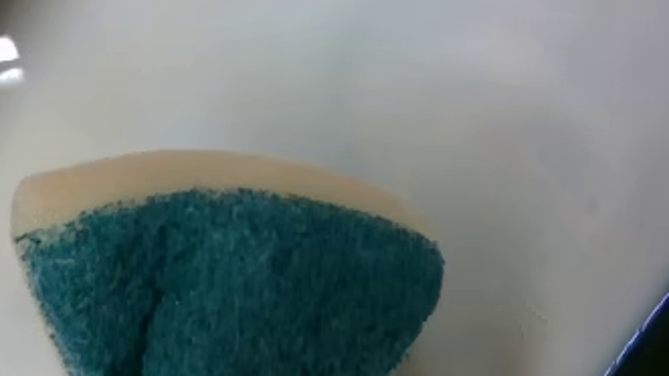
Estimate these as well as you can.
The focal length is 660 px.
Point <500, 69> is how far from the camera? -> 6.4 inches.
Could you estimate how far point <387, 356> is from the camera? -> 4.0 inches.
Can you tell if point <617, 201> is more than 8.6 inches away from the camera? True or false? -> False.
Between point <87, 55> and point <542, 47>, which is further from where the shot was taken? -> Point <542, 47>.
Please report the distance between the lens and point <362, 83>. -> 6.1 inches.
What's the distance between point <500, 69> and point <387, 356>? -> 3.4 inches.
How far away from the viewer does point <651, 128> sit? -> 6.7 inches.
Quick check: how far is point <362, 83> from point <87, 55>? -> 2.4 inches.
